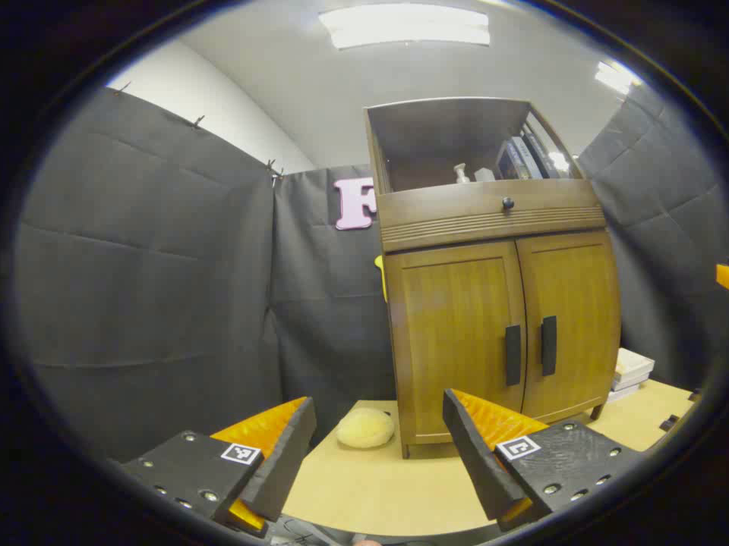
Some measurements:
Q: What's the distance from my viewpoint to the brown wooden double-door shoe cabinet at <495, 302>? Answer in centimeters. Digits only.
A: 37.5
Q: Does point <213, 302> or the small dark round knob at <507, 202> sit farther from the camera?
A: point <213, 302>
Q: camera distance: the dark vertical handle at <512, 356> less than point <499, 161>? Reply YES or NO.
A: YES.
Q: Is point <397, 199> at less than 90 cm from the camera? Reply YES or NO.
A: YES.
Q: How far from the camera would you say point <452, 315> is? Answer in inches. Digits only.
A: 14.9
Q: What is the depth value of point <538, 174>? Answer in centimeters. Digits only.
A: 52.7
